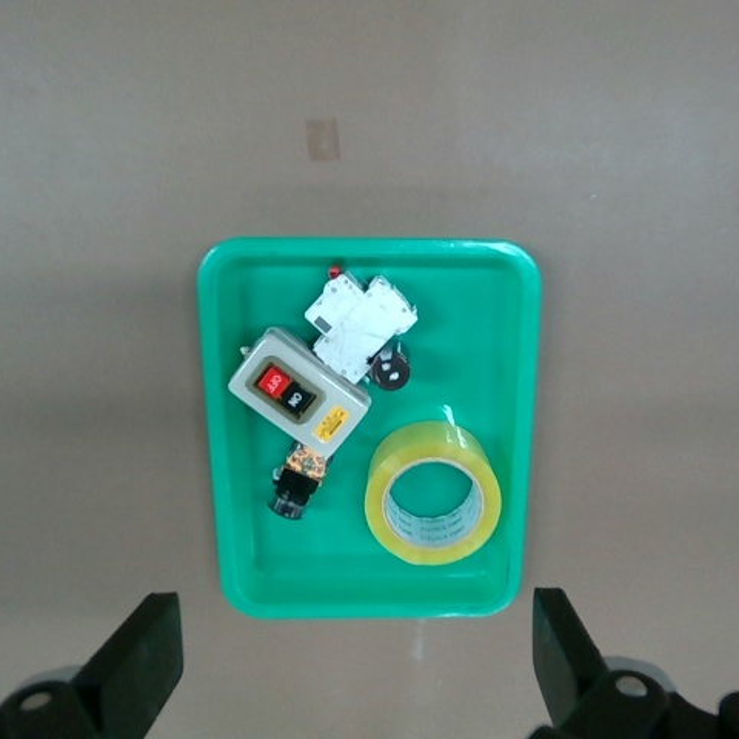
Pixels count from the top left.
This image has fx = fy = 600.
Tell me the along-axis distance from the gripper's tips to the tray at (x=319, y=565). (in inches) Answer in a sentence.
The along-axis distance from the fingertips to the tray at (x=319, y=565) works out to 14.7 inches.
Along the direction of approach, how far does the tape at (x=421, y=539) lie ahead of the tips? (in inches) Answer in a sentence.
In the gripper's forward direction, the gap from the tips to the tape at (x=421, y=539) measures 13.0 inches.
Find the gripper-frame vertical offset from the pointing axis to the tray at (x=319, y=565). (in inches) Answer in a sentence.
The gripper's vertical error to the tray at (x=319, y=565), expressed in its own frame, is 5.8 inches down.
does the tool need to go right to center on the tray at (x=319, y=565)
no
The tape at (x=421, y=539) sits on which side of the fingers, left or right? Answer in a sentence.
To bring the tool in line with the tape at (x=421, y=539), nudge it right.
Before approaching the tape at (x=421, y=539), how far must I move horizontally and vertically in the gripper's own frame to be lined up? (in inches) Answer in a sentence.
The alignment correction needed for the tape at (x=421, y=539) in the gripper's own frame is 1.2 inches right and 4.1 inches down.
